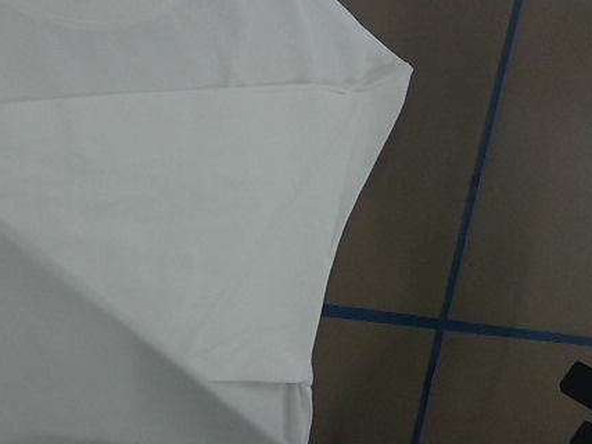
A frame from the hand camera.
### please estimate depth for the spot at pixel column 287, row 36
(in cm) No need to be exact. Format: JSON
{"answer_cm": 45}

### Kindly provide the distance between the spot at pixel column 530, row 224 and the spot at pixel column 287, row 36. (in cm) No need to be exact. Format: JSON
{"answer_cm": 33}

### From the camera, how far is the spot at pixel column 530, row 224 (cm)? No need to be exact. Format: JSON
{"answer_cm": 64}

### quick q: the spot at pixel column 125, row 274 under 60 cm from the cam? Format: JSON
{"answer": true}

